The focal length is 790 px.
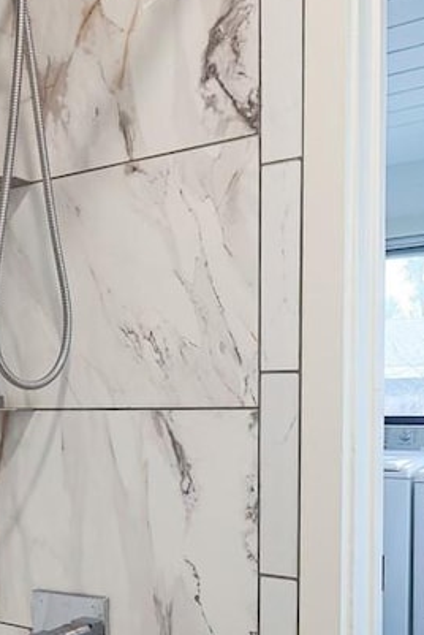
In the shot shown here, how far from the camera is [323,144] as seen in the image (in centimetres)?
115

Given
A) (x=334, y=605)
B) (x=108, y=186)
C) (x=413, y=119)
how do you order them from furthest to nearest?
1. (x=413, y=119)
2. (x=108, y=186)
3. (x=334, y=605)

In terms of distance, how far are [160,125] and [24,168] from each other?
0.30 meters

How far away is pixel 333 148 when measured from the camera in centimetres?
114

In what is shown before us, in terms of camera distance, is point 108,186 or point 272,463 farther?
point 108,186

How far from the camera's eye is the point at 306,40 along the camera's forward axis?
1.19m

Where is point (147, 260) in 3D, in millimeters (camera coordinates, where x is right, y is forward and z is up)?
(-103, 1290, 83)

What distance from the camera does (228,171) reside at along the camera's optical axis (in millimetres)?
1235

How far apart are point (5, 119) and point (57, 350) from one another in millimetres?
435

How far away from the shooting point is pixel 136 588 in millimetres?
1233

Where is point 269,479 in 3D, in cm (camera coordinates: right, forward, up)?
(8, 113, -24)

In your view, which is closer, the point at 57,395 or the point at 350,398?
the point at 350,398

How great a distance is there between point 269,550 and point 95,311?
1.62 ft

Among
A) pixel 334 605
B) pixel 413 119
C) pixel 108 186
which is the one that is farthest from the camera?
pixel 413 119

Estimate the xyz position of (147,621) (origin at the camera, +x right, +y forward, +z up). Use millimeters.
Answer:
(-103, 1214, -493)

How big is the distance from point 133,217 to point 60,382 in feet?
0.99

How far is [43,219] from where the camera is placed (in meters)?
1.42

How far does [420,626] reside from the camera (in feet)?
10.3

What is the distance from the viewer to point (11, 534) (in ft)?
4.55

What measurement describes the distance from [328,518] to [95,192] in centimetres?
66

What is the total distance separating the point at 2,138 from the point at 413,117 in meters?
2.48

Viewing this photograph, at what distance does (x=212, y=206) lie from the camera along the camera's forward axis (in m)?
1.24

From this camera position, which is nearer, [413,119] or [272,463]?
[272,463]
